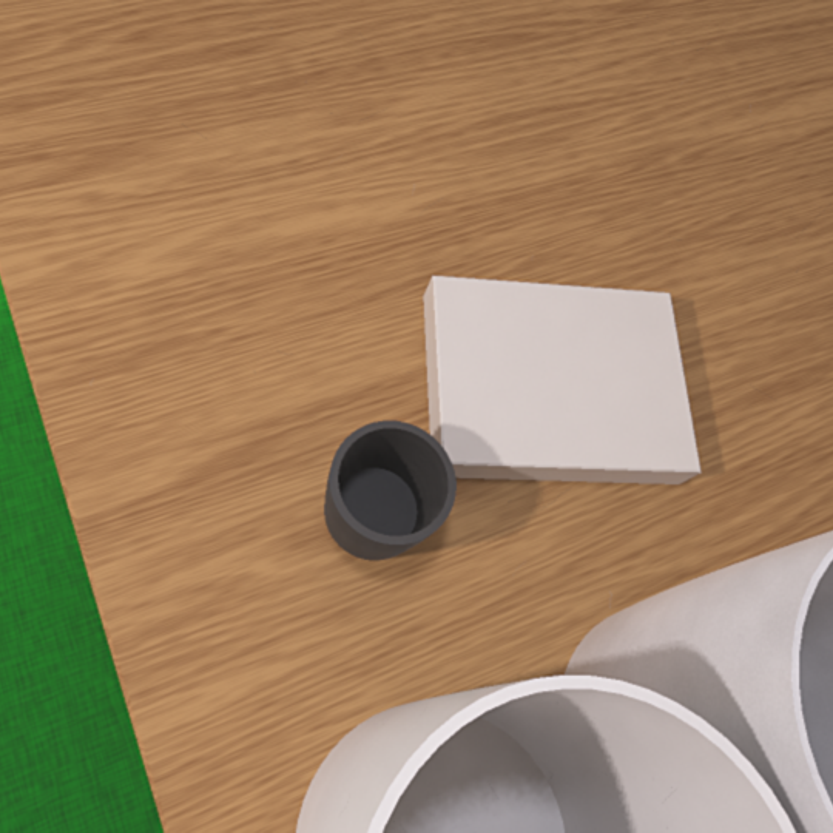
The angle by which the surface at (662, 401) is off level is 0°.
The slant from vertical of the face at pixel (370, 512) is 90°.
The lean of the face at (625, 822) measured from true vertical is 1°.
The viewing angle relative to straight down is 25°.
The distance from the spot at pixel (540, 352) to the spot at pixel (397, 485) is 9 cm.
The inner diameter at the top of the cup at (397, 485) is 4 cm.
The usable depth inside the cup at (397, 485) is 4 cm.
